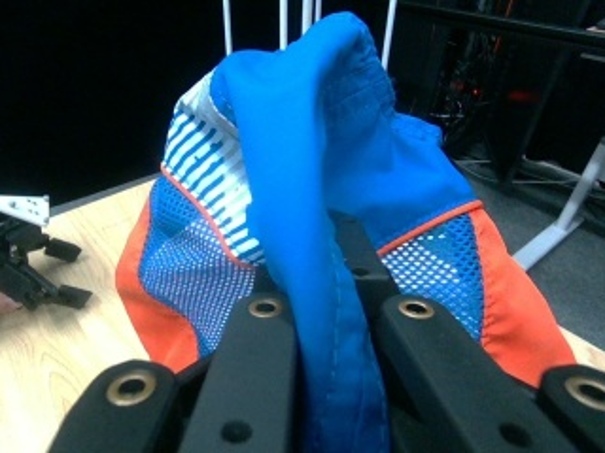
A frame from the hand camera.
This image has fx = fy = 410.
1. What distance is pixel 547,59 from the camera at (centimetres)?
Depth: 159.4 centimetres.
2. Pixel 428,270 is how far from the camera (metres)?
Depth: 0.126 metres.
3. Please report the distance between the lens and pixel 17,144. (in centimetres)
I'd say 128.1 centimetres.
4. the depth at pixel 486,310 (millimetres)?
That's 122 millimetres.
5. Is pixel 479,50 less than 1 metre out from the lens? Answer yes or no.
No.
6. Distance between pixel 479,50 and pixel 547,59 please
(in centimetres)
Approximately 44.1 centimetres.
